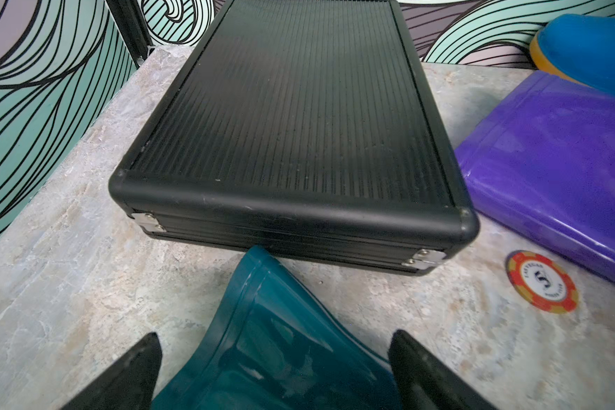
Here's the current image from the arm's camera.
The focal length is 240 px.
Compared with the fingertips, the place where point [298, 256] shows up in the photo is higher.
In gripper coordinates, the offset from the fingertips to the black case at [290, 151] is 1 cm right, 5 cm up and 8 cm forward.
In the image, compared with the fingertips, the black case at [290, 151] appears higher.
